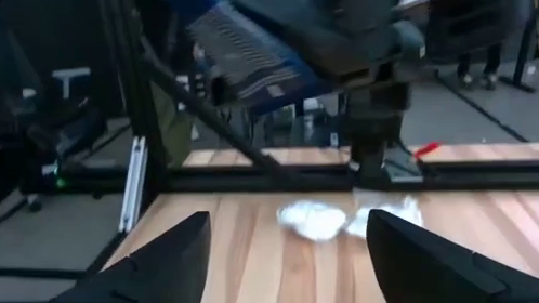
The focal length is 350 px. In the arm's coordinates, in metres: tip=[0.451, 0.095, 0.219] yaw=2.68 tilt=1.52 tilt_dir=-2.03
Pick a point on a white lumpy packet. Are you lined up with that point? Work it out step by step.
White lumpy packet: pixel (314, 219)
Going straight down, the gripper lands: below the picture
Error right in the picture ~ 0.034 m
Error up in the picture ~ 0.315 m
Picture right, in the arm's axes = (cos(yaw), sin(yaw)) = (cos(2.68), sin(2.68)) = (-0.895, 0.445)
Picture up, in the arm's axes = (-sin(yaw), cos(yaw)) = (-0.445, -0.895)
Move = error right * picture right + error up * picture up = 0.034 * (-0.895, 0.445) + 0.315 * (-0.445, -0.895) = (-0.171, -0.267) m
Target = tip + move = (0.451, 0.095) + (-0.171, -0.267) = (0.280, -0.172) m
Distance to move = sqrt((-0.171)**2 + (-0.267)**2) = 0.317 m
Lined up (within 0.02 m)? 0.317 >= 0.02, so no
